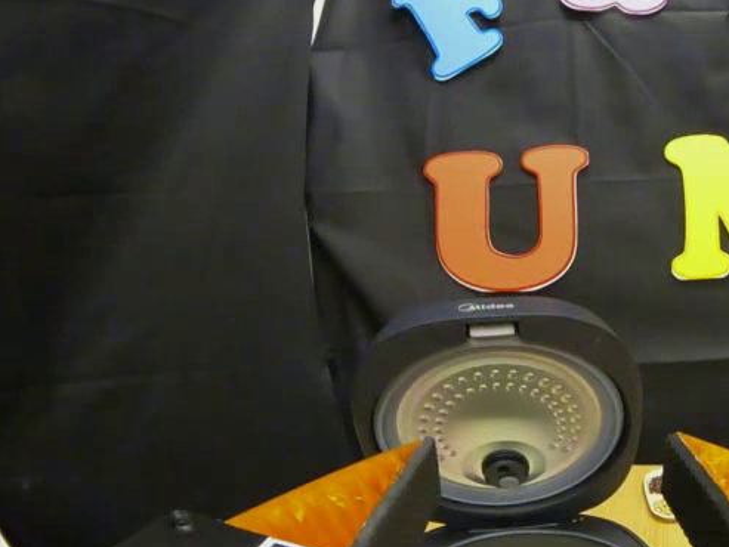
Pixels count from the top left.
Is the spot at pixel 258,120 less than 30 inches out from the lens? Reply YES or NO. NO
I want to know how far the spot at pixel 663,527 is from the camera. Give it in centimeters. 45.7 centimeters
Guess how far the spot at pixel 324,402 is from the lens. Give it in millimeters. 1012 millimeters
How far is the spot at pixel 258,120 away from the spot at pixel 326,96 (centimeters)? 17.4 centimeters
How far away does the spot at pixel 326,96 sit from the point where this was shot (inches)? 38.5 inches
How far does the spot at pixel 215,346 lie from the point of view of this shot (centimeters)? 86.8 centimeters
